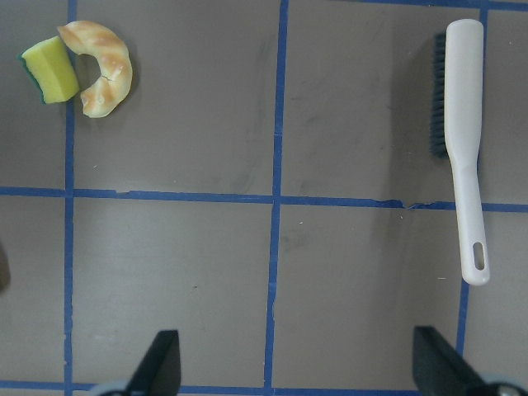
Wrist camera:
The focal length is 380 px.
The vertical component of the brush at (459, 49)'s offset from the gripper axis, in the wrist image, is 19.1 cm up.
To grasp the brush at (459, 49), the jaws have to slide right.
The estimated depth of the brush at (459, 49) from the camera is 39.7 cm.
